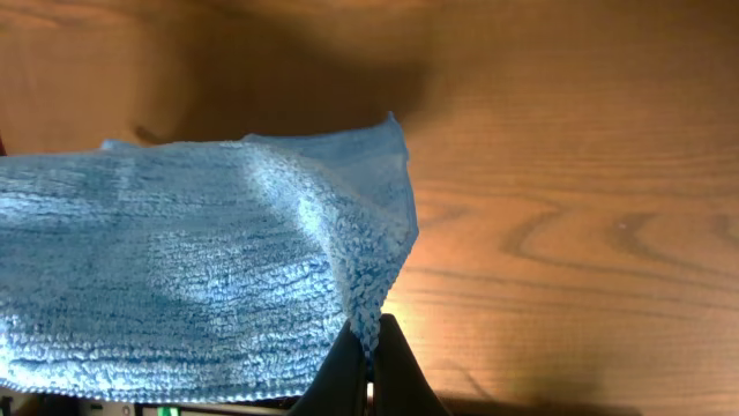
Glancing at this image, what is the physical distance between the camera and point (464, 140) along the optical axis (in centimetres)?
33.6

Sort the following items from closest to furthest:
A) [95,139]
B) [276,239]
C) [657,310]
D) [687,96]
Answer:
1. [276,239]
2. [687,96]
3. [657,310]
4. [95,139]

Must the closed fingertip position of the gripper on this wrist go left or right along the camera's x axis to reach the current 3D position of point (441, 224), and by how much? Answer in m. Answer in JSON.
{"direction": "right", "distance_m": 0.071}

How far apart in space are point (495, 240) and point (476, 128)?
104 mm

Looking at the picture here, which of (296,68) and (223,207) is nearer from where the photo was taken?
(223,207)

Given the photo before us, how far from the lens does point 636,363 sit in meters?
0.344

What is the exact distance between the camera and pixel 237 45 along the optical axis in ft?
1.154

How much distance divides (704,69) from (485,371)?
0.322 meters

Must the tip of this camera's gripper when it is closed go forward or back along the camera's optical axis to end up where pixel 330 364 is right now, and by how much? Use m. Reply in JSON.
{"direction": "back", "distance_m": 0.025}

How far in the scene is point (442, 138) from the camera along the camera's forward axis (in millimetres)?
339

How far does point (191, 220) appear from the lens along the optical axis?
0.195 m

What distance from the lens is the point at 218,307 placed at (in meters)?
0.186

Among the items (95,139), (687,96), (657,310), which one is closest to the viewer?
(687,96)

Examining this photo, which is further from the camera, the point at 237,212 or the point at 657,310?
the point at 657,310

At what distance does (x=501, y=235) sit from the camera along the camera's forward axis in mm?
344

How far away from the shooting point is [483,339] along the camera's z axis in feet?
1.182

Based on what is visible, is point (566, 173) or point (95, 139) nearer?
point (566, 173)

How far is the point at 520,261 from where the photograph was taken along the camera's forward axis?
34.5cm

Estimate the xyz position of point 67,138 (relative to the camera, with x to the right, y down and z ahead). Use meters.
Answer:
(-0.314, -0.072, 0.390)

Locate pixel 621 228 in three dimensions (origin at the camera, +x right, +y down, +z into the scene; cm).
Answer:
(22.6, 1.9, 32.9)

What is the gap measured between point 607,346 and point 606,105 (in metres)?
0.219

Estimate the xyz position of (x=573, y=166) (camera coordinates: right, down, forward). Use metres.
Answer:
(0.182, -0.035, 0.327)

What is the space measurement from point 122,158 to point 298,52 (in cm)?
19.6

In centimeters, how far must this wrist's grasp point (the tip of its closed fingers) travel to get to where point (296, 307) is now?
9.4

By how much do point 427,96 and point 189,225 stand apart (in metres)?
0.231

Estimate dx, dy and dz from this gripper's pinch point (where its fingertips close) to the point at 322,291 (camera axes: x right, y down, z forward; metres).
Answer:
(-0.021, 0.006, 0.085)

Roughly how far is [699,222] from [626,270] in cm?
7.1
